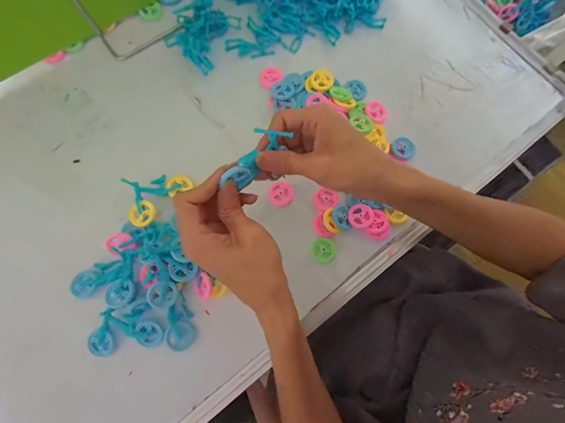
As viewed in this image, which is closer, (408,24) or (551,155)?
(408,24)

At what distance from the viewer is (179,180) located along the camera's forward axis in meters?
0.351

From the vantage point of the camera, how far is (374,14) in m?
0.406

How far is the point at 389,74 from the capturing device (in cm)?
40.4

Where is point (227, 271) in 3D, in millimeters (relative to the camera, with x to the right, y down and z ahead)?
(-43, 47, 228)

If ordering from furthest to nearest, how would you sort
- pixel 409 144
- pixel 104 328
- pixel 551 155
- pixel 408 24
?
pixel 551 155
pixel 408 24
pixel 409 144
pixel 104 328

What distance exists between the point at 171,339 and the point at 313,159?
237 millimetres

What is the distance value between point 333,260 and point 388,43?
12.28 inches

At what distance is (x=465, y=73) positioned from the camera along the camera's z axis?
40.6 centimetres

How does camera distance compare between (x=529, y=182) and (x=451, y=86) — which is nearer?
(x=451, y=86)

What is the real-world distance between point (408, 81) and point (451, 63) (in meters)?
0.073

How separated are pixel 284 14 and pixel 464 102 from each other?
271 millimetres

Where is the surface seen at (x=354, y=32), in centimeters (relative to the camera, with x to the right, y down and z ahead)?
(10.0, -25.0, 41.1)

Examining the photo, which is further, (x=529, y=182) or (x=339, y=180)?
(x=529, y=182)

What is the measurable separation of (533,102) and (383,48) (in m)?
0.214

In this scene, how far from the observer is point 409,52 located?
0.406 metres

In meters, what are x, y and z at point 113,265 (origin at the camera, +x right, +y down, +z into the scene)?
(-0.185, 0.059, 0.322)

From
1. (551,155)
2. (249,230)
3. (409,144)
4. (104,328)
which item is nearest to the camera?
(249,230)

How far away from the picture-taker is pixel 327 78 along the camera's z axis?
377 mm

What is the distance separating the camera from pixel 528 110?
394mm

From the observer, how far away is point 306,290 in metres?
0.338

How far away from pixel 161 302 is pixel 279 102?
27.1 cm

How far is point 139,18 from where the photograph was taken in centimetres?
40.7
